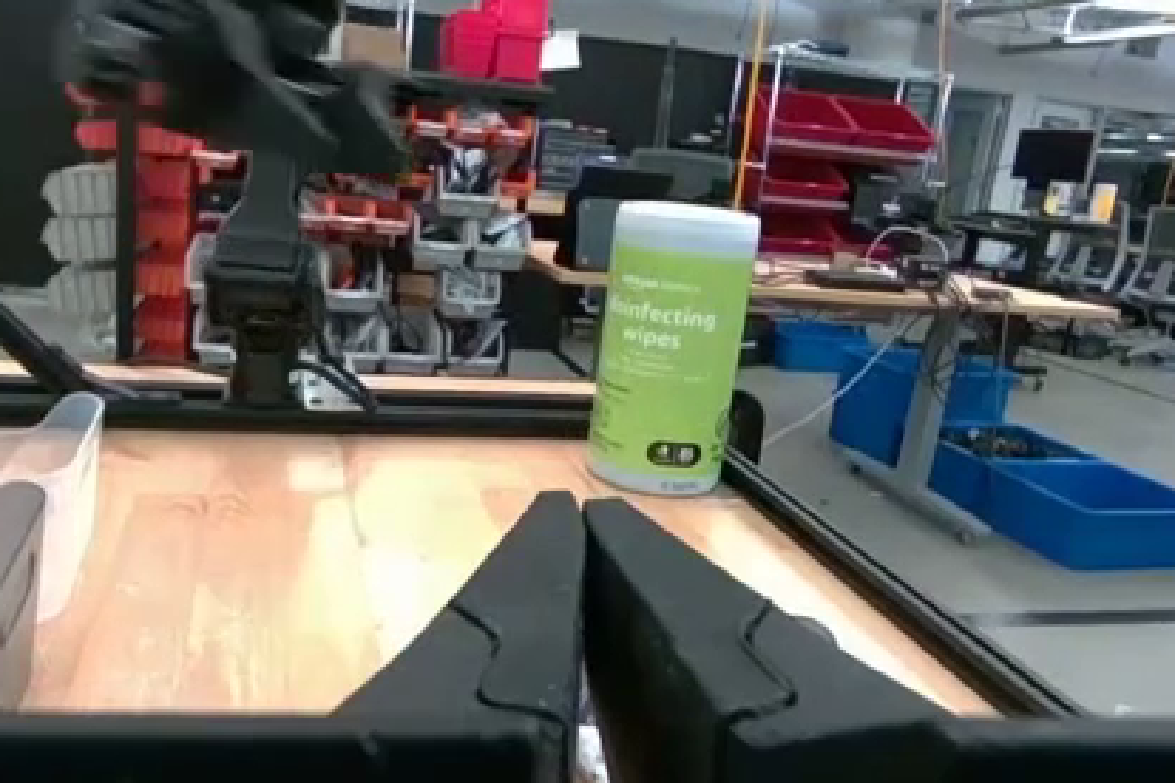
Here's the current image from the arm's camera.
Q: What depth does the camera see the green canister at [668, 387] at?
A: Approximately 677 millimeters.
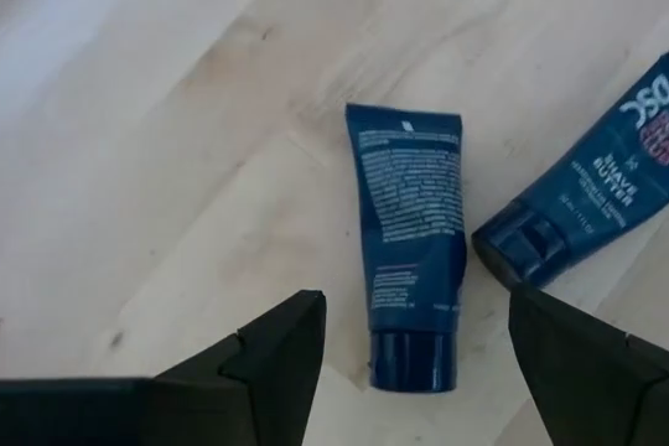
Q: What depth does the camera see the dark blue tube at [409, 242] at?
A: Approximately 129 millimeters.
